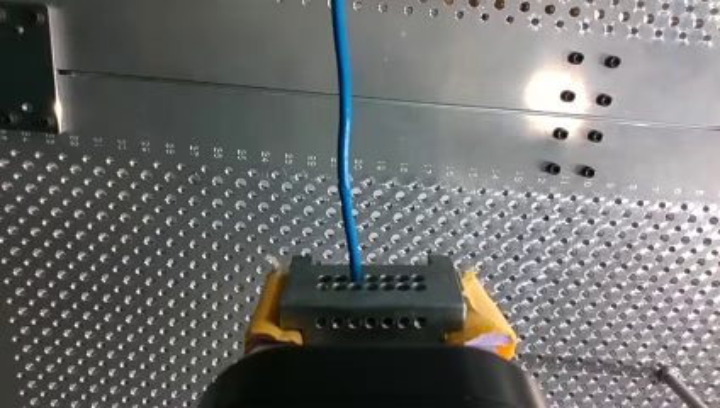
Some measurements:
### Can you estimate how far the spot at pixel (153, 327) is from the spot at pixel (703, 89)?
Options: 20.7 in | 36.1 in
20.7 in

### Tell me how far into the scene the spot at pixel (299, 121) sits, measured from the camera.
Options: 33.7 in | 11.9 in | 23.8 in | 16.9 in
16.9 in

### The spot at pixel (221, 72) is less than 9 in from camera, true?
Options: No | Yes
No

